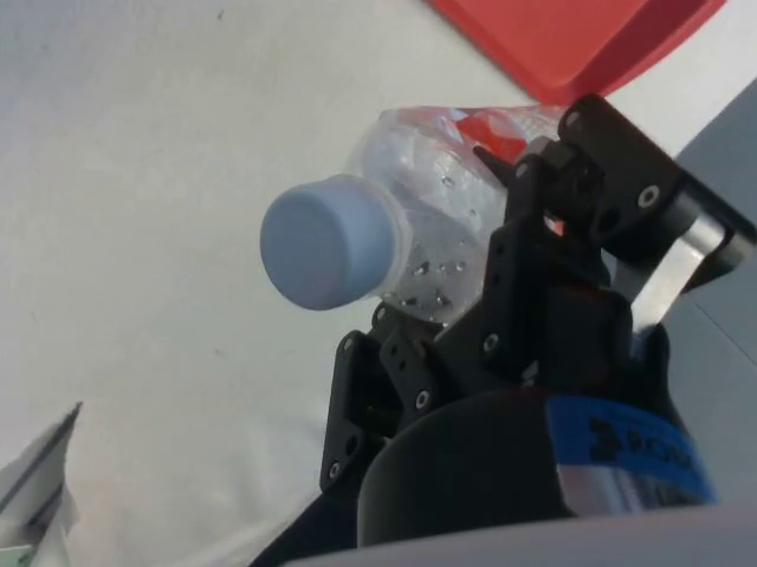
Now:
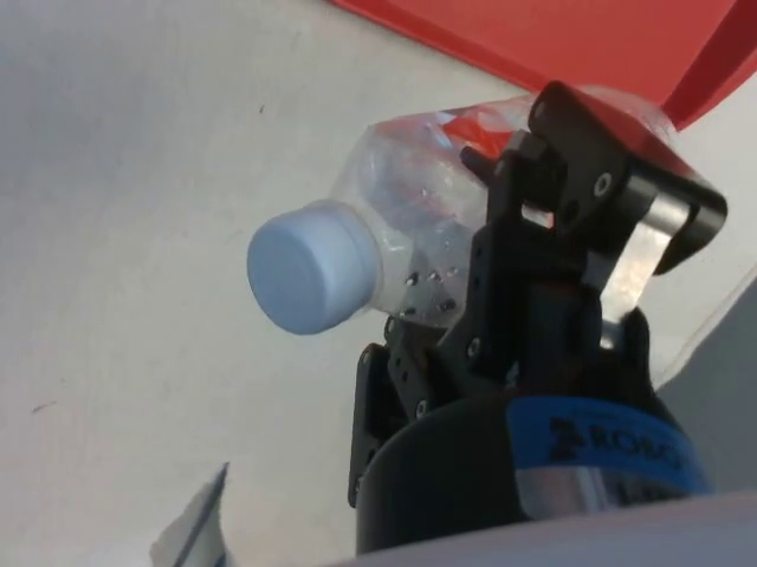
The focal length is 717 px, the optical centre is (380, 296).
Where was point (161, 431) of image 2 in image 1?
[16, 368]
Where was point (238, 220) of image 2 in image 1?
[161, 139]
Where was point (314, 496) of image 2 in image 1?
[164, 438]
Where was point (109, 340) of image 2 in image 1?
out of view
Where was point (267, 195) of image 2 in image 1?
[200, 116]
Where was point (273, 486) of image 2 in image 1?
[125, 427]
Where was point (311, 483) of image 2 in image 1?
[165, 425]
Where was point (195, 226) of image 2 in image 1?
[113, 139]
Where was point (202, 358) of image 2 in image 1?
[83, 289]
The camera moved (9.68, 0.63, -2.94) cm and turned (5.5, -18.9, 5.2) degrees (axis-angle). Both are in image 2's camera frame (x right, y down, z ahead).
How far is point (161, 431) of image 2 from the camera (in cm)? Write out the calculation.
Match in image 1: (16, 368)
Lens distortion: small
Without the rotation = (16, 368) rotated by (-5.5, 18.9, -5.2) degrees = (286, 448)
Shift in x = 286 - 161 = 125 px
Pixels from centre = 286 - 380 = -94 px
Depth = (focal length · move right - pixels from centre · move ahead) / shift = (717 · 9.68 - (-94) · (-2.94)) / 125 = (6940.56 - 276.36) / 125 = 6664.2 / 125 = 53.3 cm
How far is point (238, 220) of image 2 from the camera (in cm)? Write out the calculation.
Match in image 1: (161, 139)
Lens distortion: small
Without the rotation = (161, 139) rotated by (-5.5, 18.9, -5.2) degrees = (396, 225)
Shift in x = 396 - 238 = 158 px
Pixels from centre = 396 - 380 = 16 px
Depth = (focal length · move right - pixels from centre · move ahead) / shift = (717 · 9.68 - 16 · (-2.94)) / 158 = (6940.56 - (-47.04)) / 158 = 6987.6 / 158 = 44.2 cm
